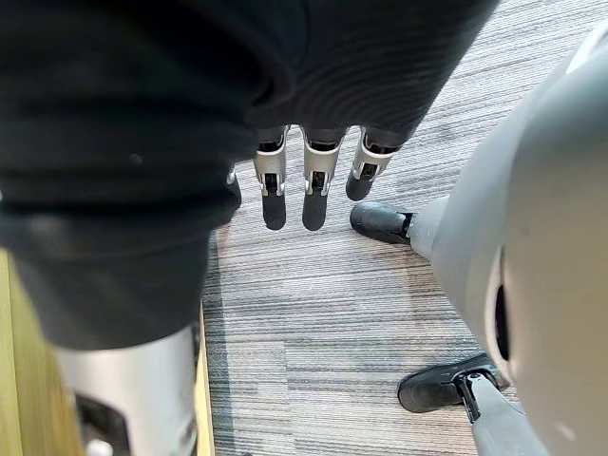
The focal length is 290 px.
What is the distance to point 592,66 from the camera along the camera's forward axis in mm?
68

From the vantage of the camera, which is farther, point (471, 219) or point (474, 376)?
point (474, 376)

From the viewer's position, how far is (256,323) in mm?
614

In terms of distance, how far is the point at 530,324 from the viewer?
10.2cm

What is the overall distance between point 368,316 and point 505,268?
456mm

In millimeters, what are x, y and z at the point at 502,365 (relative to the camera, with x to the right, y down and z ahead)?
(96, 59, 132)

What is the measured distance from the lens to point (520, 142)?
0.085m

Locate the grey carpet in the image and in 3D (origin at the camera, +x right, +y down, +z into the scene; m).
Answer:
[314, 314], at (0.040, 0.154, 0.571)

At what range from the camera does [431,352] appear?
0.498 metres

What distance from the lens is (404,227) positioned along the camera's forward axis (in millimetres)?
486

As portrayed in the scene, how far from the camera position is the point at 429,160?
1.664ft

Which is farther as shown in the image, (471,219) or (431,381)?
(431,381)

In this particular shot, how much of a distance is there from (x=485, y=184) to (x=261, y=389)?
0.609 meters

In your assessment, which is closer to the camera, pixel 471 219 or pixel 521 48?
pixel 471 219

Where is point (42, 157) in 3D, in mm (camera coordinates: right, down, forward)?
(-33, -11, 38)

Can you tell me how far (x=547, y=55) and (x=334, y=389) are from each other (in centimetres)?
67.4

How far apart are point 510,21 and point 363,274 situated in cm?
48.9

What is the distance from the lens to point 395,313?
520mm
